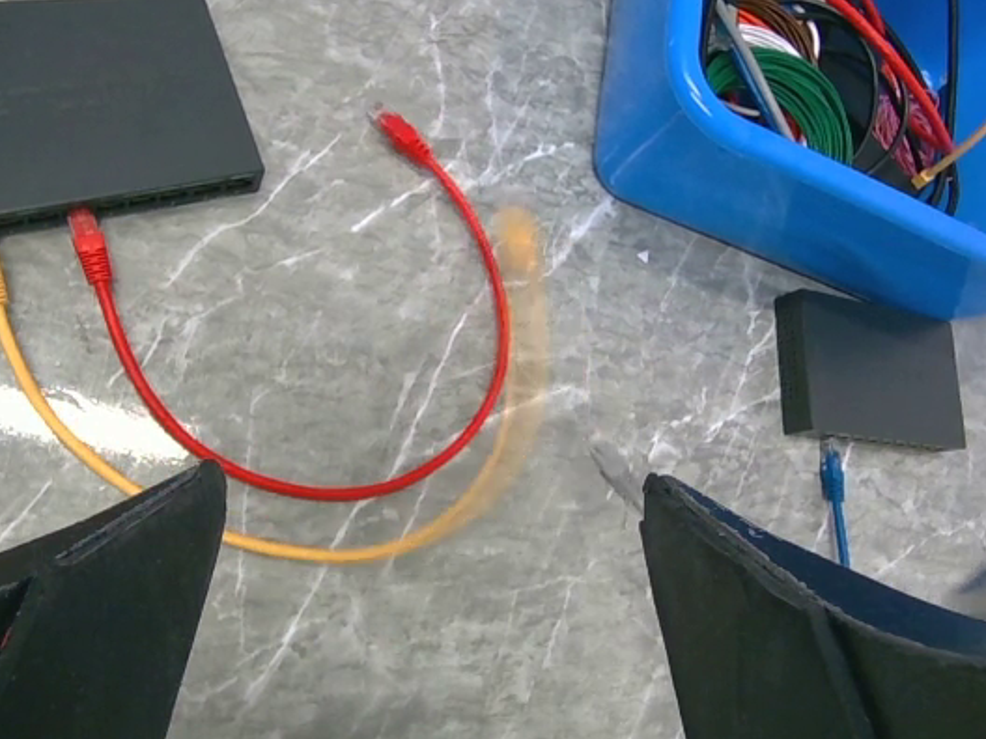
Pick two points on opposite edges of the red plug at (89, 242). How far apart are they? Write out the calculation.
Physical size ≈ 3.5 cm
Edge pixels: (78, 210), (103, 284)
Size in pixels = sqrt((103 - 78)^2 + (284 - 210)^2) = 78 px
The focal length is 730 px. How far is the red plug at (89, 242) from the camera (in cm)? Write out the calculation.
Distance = focal length * physical size / size in pixels = 730 * 3.5 / 78 = 32.8 cm
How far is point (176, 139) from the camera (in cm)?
35.1
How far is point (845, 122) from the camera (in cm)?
49.8
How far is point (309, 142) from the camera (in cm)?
40.2
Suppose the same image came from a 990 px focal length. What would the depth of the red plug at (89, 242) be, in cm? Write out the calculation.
Distance = focal length * physical size / size in pixels = 990 * 3.5 / 78 = 44.4 cm
